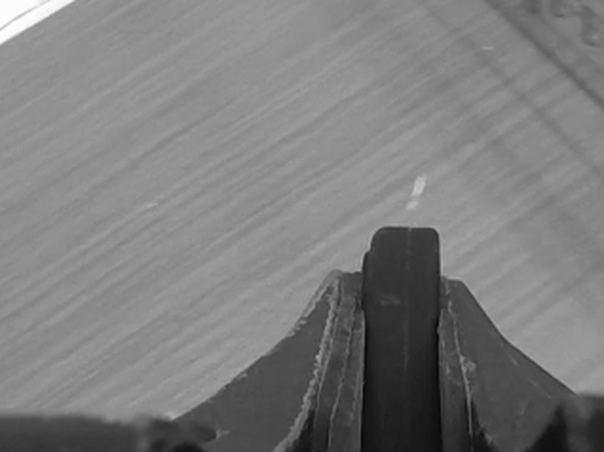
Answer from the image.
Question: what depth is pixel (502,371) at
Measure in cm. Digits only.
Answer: 9

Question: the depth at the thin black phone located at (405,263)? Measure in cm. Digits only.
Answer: 13

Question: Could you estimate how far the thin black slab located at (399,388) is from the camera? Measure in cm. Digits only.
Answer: 12

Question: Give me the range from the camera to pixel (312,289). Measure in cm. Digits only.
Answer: 44

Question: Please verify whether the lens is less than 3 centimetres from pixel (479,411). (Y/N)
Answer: N

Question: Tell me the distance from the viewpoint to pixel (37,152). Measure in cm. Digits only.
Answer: 56

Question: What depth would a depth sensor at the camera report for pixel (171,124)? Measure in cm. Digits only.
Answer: 53

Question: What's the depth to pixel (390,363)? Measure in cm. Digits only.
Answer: 12

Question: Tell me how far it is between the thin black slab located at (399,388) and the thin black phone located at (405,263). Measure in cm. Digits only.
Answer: 2

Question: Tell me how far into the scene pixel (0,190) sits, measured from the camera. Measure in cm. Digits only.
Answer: 56

